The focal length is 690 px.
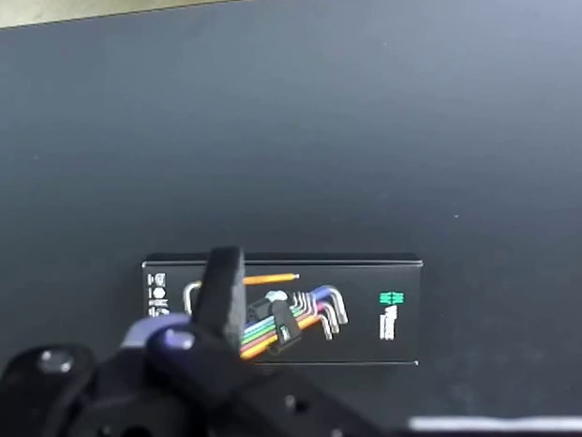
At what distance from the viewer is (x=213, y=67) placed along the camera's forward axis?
0.595 metres

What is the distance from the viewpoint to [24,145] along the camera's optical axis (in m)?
0.606

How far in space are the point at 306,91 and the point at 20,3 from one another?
1.034 meters

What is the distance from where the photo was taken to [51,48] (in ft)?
1.934

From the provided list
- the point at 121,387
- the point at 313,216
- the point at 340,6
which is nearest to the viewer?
the point at 121,387

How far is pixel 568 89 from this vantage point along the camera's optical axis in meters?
0.603

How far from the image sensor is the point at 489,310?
0.645 meters

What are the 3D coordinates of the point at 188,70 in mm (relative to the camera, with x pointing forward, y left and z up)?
(595, 89, 129)

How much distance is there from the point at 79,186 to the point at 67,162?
0.023 metres

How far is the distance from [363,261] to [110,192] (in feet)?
0.765

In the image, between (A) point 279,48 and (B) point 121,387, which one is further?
(A) point 279,48

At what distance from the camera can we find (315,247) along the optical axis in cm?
63.0

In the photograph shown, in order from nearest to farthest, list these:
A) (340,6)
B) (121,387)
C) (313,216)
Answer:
1. (121,387)
2. (340,6)
3. (313,216)

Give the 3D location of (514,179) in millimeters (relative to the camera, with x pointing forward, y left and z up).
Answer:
(620, -203, 36)

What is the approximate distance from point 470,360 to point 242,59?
35.1cm

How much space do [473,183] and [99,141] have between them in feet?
1.103

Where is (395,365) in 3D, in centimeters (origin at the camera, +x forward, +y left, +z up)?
(65.4, -9.9, -13.9)

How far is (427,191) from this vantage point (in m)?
0.621

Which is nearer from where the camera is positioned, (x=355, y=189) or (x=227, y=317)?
(x=227, y=317)

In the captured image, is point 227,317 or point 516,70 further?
point 516,70

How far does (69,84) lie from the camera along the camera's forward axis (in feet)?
1.956

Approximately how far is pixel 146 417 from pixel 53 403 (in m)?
0.020

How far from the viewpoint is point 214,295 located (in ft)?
0.437
